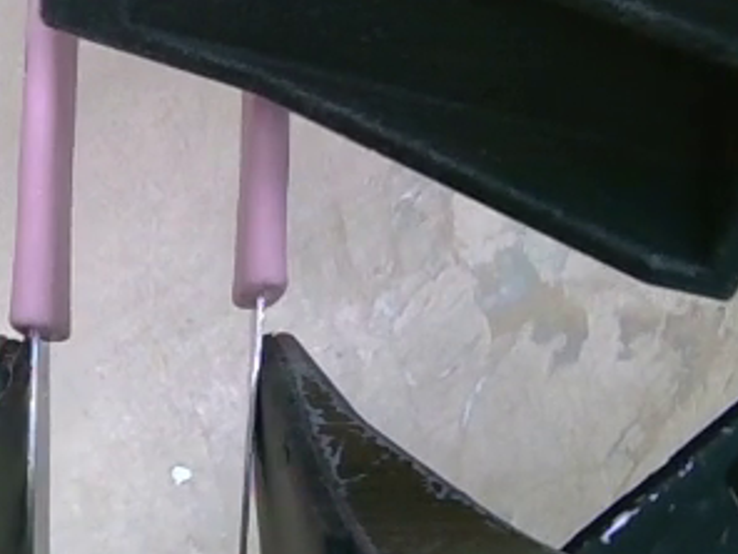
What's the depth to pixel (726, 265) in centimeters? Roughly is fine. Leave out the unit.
10
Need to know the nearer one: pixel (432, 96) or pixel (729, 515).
pixel (432, 96)
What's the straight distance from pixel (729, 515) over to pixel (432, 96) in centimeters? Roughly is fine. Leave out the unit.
33
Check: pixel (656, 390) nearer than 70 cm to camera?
yep
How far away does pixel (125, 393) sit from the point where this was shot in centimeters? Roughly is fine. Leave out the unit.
31
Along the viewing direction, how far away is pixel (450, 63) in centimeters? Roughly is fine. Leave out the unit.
11
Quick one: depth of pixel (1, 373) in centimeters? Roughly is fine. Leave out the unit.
12
